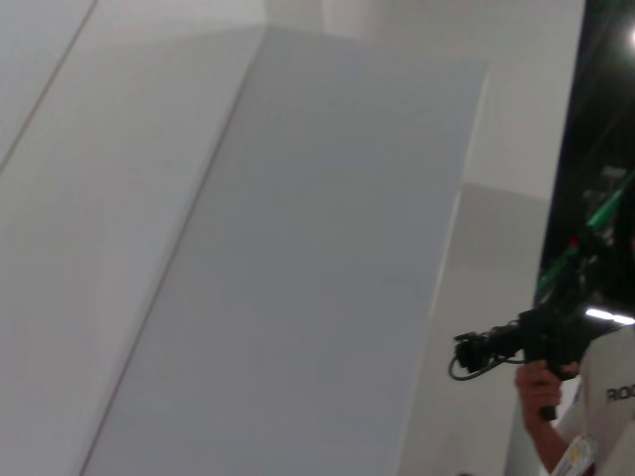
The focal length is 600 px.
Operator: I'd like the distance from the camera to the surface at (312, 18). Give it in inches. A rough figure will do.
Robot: 59 in
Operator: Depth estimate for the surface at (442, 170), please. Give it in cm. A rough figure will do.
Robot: 93 cm
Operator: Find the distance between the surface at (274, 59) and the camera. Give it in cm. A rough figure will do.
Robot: 102 cm
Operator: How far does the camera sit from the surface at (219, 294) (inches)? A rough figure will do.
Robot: 34 in
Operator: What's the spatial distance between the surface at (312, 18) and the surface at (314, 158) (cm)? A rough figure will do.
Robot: 68 cm
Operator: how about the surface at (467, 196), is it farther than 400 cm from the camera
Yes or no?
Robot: no
